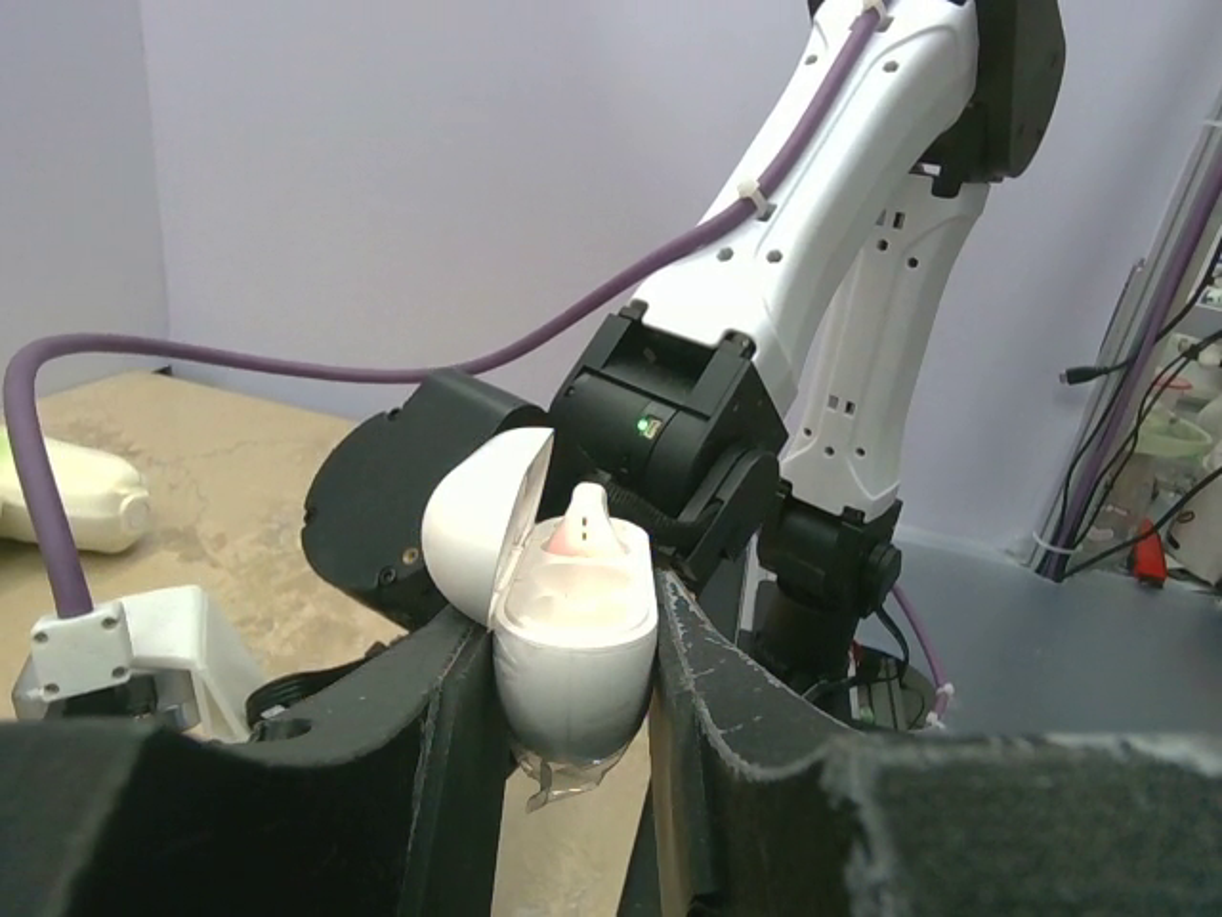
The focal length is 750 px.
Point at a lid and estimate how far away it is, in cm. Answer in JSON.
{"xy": [482, 511], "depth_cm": 10.7}
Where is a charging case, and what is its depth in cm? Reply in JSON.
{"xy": [569, 621], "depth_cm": 10.4}
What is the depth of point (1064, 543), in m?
0.727
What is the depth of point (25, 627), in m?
0.457
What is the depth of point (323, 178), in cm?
79.2
